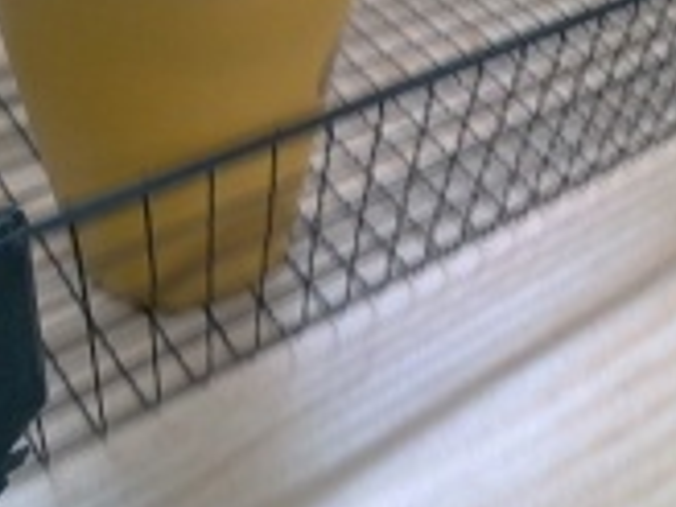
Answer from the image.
Which is closest to the camera between the spot at pixel column 426, row 496 and the spot at pixel column 665, row 68? Reply in plain English. The spot at pixel column 426, row 496, it seems.
Could you estimate how far the spot at pixel column 566, row 216 is from the camera? Use millimetres. Reply in plain English. Maybe 266 mm.
Do you think the spot at pixel column 616, row 261 or the spot at pixel column 138, row 496 is closer to the camera? Reply in plain English. That's the spot at pixel column 138, row 496.
Distance of the spot at pixel column 500, row 68 from camera < 500 mm? (yes/no) yes
Where along the depth axis is the spot at pixel column 35, row 47, counting from the camera? Use millimetres. Reply in plain English. I'd say 160 mm.
Based on this photo, what's the distance between the spot at pixel column 426, row 496 and the spot at pixel column 616, row 261? Use millimetres. Reply in plain English. Roughly 95 mm in a straight line.
How much is the distance from the spot at pixel column 500, row 68 to the spot at pixel column 35, row 47? Use millimetres. Reply in plain English. approx 188 mm
Tell me the distance between the spot at pixel column 665, row 68 and the spot at pixel column 566, row 216. Use millimetres. Reply in plain English. Around 93 mm, point to point.
